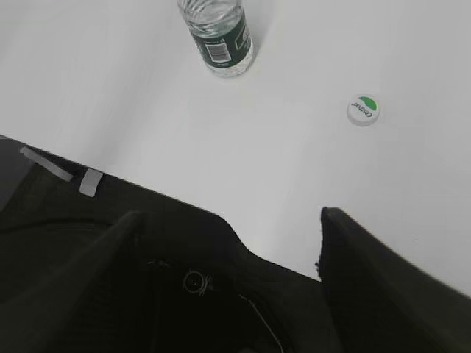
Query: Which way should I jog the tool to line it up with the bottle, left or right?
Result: left
